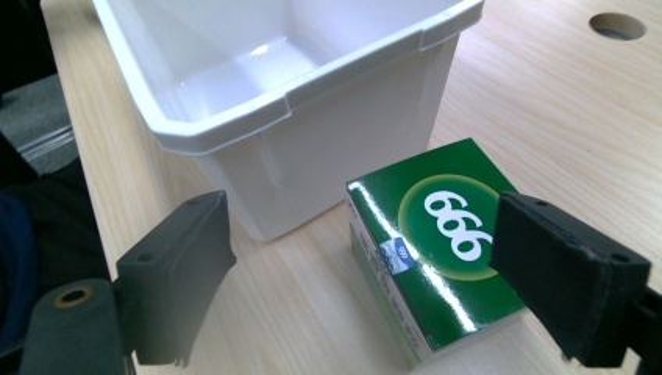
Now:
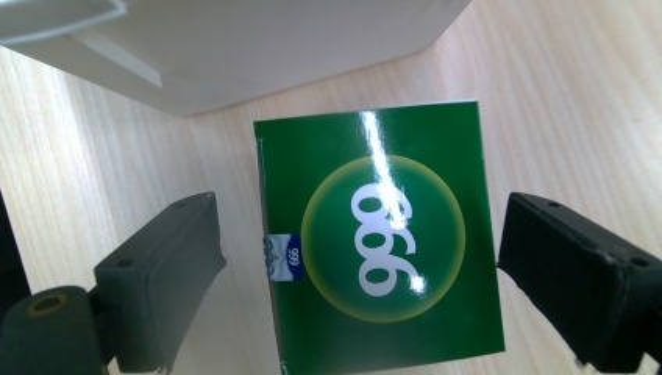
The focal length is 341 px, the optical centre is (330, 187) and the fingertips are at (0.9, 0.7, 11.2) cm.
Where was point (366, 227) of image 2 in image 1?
[442, 218]
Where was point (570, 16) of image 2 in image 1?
[503, 112]
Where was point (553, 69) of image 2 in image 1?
[512, 140]
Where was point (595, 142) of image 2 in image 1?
[573, 172]
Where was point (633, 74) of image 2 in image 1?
[564, 128]
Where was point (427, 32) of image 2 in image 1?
[420, 133]
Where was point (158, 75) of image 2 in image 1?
[278, 180]
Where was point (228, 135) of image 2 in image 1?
[307, 247]
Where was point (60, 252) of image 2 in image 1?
out of view
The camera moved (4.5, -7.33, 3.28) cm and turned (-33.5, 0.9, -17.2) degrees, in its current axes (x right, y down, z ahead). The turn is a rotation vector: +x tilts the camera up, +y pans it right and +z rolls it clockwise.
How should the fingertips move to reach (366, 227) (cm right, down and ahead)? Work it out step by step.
Same point in image 1: (442, 218)
Lens distortion: small
Corrected for the turn = (442, 218) rotated by (33.5, -0.9, 17.2) degrees = (463, 44)
Parallax in y = 44 - 227 = -183 px
Pixels from centre = 44 - 187 = -143 px
Depth = (focal length * move down - pixels from centre * move ahead) / parallax = (341 * (-7.33) - (-143) * 3.28) / (-183) = (-2499.53 - (-469.04)) / (-183) = -2030.49 / (-183) = 11.1 cm
Right of the camera = (x - centre x) * depth / focal length = (366 - 330) * 11.1 / 341 = 1.2 cm
Down from the camera = (y - centre y) * depth / focal length = (227 - 187) * 11.1 / 341 = 1.3 cm
Offset = (right, down, depth) - fingertips = (1.2, 1.3, 11.1) - (0.9, 0.7, 11.2) = (0.3, 0.6, -0.1) cm
Would the fingertips close on that exact spot? yes
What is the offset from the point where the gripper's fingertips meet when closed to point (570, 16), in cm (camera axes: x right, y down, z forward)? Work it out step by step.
Same point in image 1: (503, 112)
Lens distortion: small
Corrected for the turn = (503, 112) rotated by (33.5, -0.9, 17.2) degrees = (605, -71)
Parallax in y = -71 - 16 = -87 px
Pixels from centre = -71 - 187 = -258 px
Depth = (focal length * move down - pixels from centre * move ahead) / parallax = (341 * (-7.33) - (-258) * 3.28) / (-87) = (-2499.53 - (-846.24)) / (-87) = -1653.29 / (-87) = 19.0 cm
Right of the camera: about 13.6 cm
Down from the camera: about -9.6 cm
Offset = (right, down, depth) - fingertips = (13.6, -9.6, 19.0) - (0.9, 0.7, 11.2) = (12.7, -10.3, 7.8) cm
Would the fingertips close on that exact spot? no
